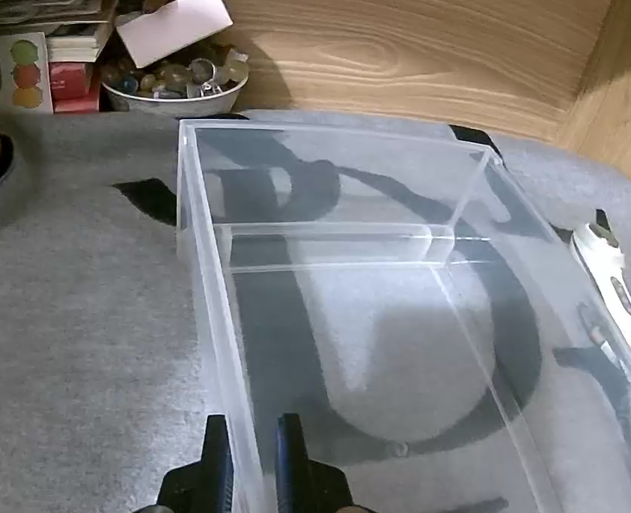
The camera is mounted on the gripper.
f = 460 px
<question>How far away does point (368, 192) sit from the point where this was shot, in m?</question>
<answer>0.236 metres</answer>
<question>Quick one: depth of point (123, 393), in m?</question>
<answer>0.169 metres</answer>
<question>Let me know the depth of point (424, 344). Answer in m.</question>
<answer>0.227 metres</answer>
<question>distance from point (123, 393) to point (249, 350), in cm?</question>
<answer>5.9 centimetres</answer>
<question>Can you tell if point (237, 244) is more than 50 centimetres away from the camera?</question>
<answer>no</answer>
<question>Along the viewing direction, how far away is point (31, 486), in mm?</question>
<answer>130 millimetres</answer>
